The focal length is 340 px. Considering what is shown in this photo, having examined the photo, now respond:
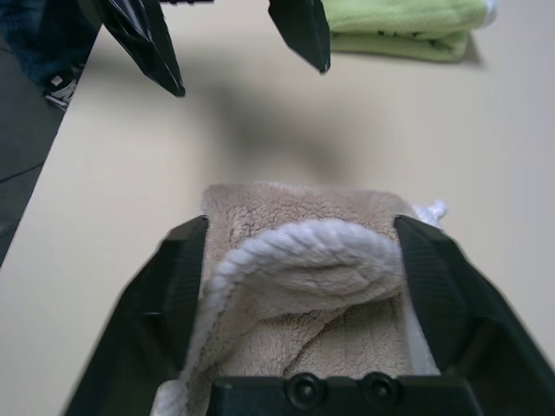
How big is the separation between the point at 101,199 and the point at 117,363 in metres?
0.210

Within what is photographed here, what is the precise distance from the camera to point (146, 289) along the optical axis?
0.275 feet

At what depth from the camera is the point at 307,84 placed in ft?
1.021

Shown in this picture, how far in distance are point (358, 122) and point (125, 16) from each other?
198 mm

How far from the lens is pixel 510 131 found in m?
0.278

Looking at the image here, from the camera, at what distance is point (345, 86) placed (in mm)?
308

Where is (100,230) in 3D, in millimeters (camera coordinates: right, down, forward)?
(-121, 17, 238)

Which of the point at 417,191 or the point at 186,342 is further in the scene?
the point at 417,191

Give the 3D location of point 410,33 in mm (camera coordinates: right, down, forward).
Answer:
(127, -160, 311)

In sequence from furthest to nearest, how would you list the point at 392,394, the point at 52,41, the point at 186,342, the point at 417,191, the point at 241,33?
the point at 52,41, the point at 241,33, the point at 417,191, the point at 186,342, the point at 392,394

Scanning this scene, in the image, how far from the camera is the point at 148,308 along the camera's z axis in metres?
0.078

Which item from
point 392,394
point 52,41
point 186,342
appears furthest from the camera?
point 52,41

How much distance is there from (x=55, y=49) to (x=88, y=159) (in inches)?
47.16

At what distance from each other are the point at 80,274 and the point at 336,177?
191 millimetres

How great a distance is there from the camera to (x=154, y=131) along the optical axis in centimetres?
28.3

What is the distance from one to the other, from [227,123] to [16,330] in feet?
0.671

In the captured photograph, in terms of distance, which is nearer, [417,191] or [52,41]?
[417,191]

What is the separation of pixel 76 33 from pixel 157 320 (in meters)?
1.470

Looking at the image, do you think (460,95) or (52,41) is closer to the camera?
(460,95)

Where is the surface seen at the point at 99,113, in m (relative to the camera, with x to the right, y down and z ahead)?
(-0.147, -0.080, 0.288)

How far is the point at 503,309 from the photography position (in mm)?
76

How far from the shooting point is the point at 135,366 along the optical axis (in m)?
0.073

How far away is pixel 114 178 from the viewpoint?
0.259 metres
